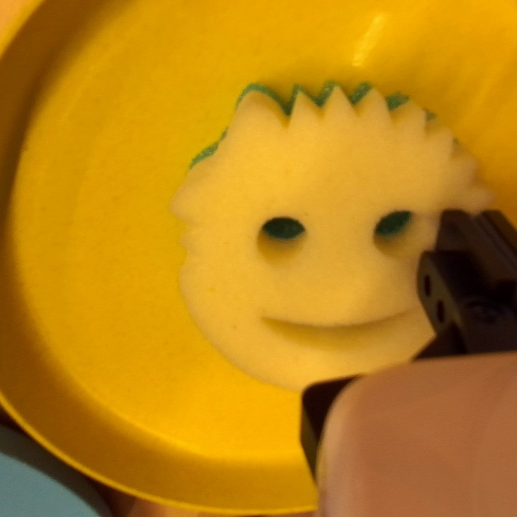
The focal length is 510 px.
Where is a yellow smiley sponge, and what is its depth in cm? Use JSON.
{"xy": [312, 198], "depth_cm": 14.8}
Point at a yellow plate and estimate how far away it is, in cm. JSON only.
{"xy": [114, 78], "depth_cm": 16.2}
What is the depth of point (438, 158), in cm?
14.6
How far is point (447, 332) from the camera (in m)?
0.112
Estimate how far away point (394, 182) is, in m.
0.148
